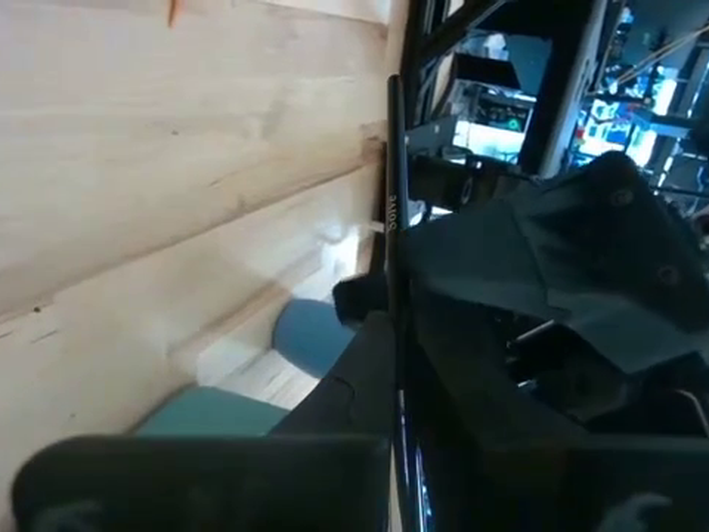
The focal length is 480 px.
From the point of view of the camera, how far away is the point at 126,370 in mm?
287

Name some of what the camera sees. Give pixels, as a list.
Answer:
- dark handle [393,209]

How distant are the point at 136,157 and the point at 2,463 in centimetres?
16.3

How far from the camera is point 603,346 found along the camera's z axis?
127 mm

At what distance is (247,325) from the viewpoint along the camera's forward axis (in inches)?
15.55

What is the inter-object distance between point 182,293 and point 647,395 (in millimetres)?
261

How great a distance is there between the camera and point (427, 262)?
10.9 cm

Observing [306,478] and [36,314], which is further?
[36,314]

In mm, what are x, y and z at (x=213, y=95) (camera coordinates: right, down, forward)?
(-83, -101, 284)

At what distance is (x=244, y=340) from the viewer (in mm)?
397

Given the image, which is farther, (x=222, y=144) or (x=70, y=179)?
(x=222, y=144)

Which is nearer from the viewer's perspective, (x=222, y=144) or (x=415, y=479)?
(x=415, y=479)

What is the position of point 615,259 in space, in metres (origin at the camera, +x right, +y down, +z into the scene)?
(0.072, -0.002, 0.130)

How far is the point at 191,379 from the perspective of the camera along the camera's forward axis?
0.348m

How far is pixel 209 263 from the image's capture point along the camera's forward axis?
1.069 ft

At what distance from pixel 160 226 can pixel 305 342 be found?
0.612 feet

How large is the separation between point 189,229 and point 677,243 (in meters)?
0.259

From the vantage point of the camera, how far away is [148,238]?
27.2cm
